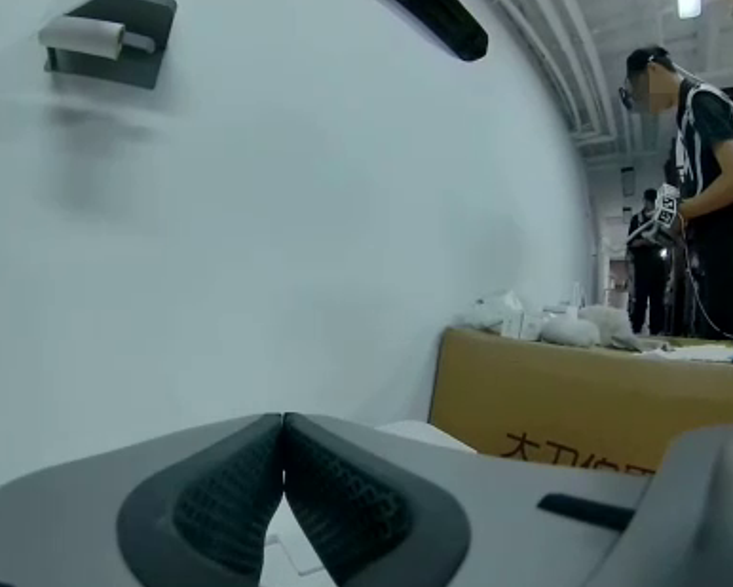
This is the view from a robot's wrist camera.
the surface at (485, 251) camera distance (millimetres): 938
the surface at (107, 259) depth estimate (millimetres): 285
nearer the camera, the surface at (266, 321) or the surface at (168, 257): surface at (168, 257)
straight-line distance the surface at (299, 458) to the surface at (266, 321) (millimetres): 391
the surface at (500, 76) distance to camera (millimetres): 1108
